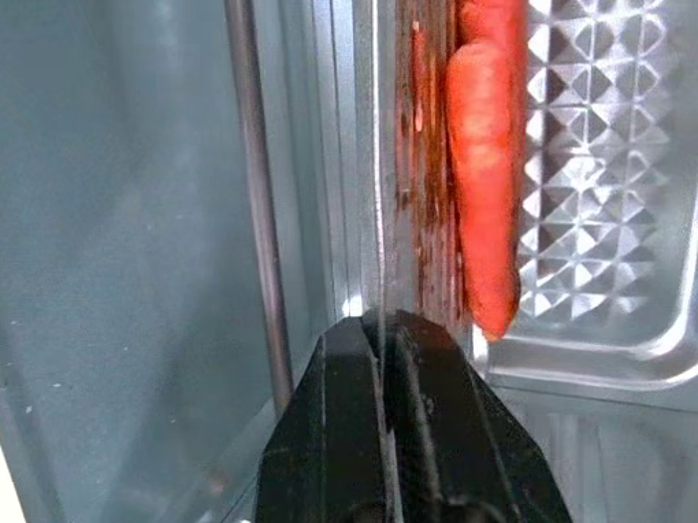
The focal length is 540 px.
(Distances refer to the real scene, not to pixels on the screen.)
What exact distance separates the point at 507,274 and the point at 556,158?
9.9 centimetres

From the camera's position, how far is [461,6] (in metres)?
0.141

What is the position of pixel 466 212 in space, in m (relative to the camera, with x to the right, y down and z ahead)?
(0.032, -0.013, 0.150)

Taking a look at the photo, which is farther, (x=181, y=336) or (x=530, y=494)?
(x=181, y=336)

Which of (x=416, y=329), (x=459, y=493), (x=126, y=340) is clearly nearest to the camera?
(x=459, y=493)

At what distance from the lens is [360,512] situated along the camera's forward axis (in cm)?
5.9

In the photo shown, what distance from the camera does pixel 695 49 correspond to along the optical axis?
212 millimetres

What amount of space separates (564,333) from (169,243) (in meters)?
0.175

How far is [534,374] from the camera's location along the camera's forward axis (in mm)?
254

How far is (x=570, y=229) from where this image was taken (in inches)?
9.72

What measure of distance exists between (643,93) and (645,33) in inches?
0.89

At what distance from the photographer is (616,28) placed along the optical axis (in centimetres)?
21.7

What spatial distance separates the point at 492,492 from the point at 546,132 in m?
0.203

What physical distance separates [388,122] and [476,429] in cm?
4.9

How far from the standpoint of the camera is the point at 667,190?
0.232m

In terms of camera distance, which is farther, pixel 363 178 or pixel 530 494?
pixel 363 178

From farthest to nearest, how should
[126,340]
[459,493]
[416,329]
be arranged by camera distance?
[126,340]
[416,329]
[459,493]

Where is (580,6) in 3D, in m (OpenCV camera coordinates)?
(0.089, -0.098, 0.215)

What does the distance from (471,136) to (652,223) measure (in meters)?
0.143

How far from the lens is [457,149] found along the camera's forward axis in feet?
0.459

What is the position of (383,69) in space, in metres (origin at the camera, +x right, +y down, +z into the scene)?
(0.005, -0.030, 0.086)

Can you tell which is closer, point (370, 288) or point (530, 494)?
point (530, 494)

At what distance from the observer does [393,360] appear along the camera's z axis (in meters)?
0.082
